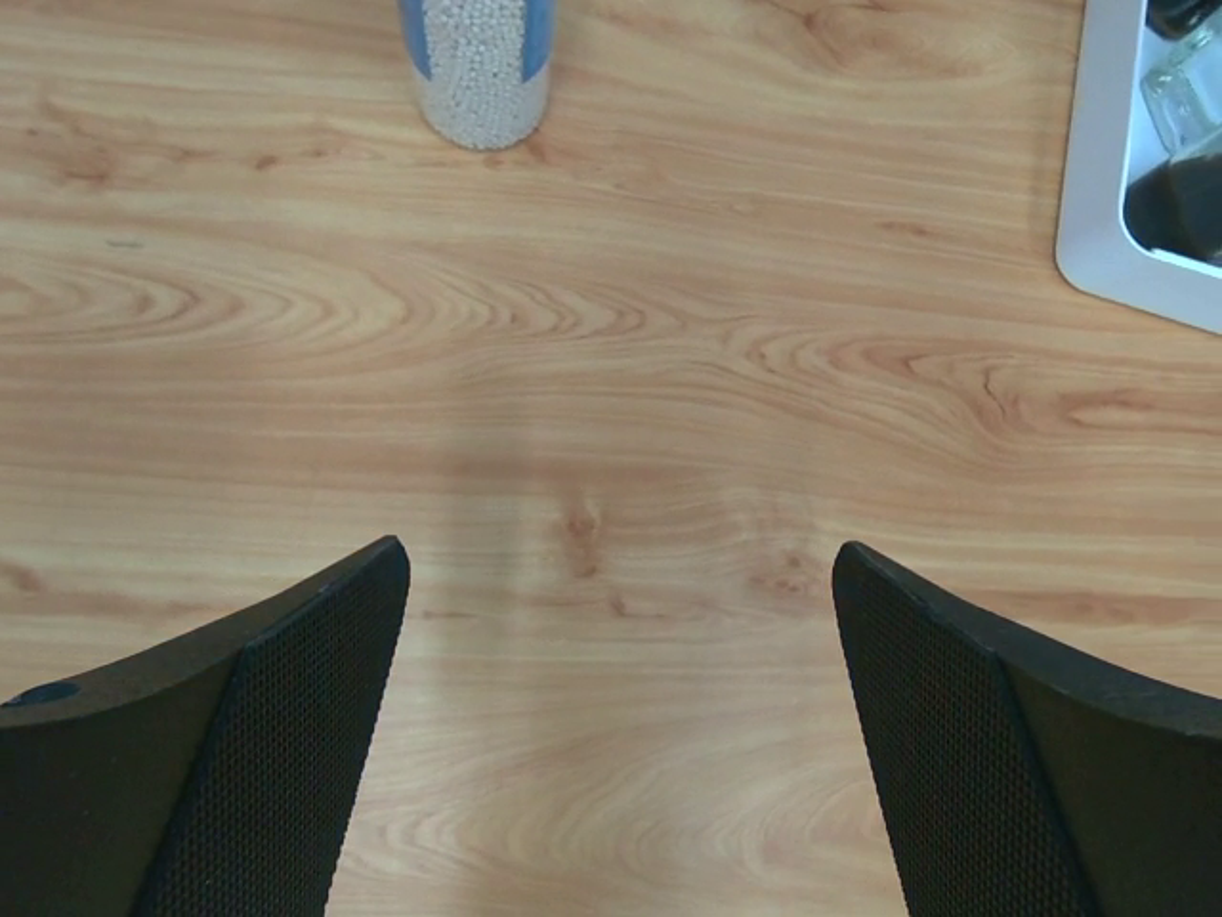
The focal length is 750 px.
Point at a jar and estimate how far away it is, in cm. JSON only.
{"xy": [480, 67], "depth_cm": 27.9}
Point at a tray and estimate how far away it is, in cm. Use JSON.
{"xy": [1091, 172], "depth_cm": 35.2}
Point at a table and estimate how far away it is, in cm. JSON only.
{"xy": [631, 344], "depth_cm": 32.6}
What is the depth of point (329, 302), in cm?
31.0
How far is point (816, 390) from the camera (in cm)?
33.6
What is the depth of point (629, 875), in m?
0.288
